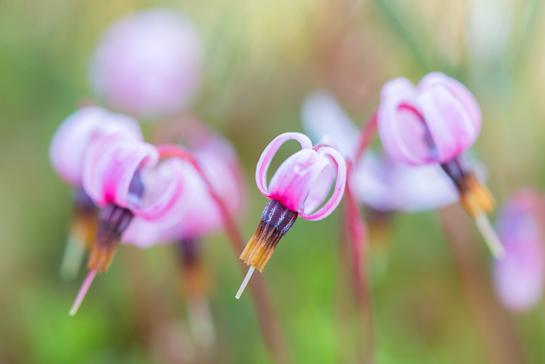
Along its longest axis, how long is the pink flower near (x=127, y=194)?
0.5 in.

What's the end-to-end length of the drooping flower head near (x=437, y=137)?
0.5 in.

